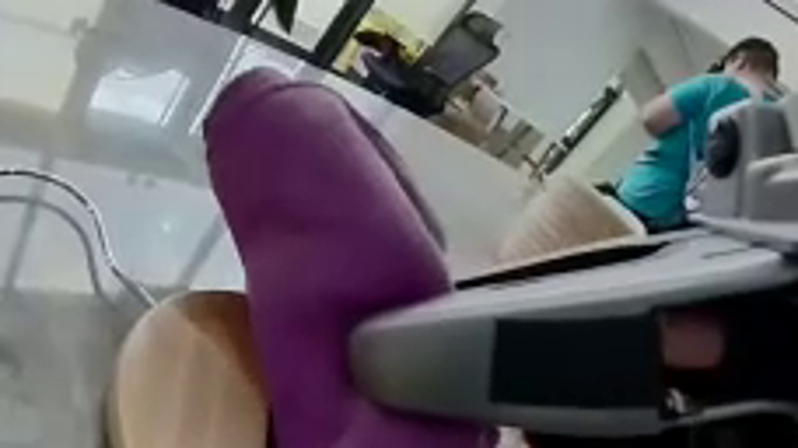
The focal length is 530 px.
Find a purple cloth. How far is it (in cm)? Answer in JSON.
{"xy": [323, 211], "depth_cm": 14.6}
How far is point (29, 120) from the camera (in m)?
0.20
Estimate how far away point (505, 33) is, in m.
4.25
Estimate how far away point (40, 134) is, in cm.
19.9
